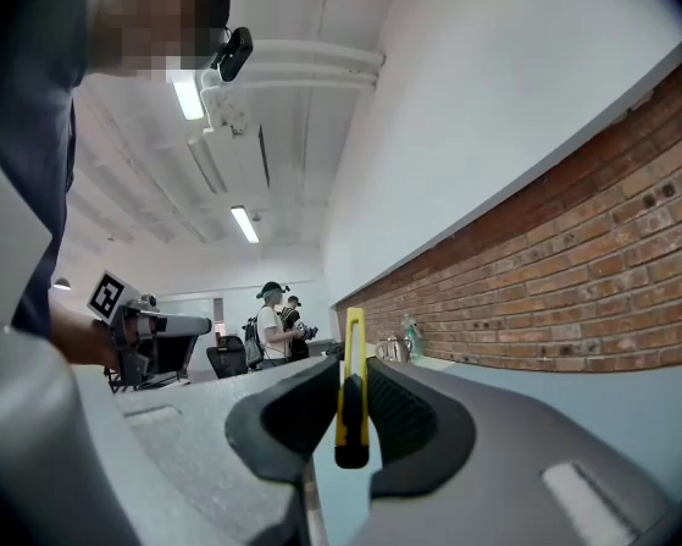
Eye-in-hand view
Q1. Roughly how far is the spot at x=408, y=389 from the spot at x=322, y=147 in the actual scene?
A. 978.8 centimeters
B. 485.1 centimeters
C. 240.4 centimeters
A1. C

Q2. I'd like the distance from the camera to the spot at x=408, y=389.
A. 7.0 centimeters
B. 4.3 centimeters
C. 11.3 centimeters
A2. A

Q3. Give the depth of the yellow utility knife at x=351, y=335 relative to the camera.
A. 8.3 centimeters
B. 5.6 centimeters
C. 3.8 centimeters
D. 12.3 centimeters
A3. D

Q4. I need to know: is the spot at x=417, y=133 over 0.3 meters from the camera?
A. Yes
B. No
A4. A

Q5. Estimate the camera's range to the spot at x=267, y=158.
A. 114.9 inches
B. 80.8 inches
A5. B

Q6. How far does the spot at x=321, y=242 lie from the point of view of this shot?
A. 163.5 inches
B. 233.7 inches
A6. A

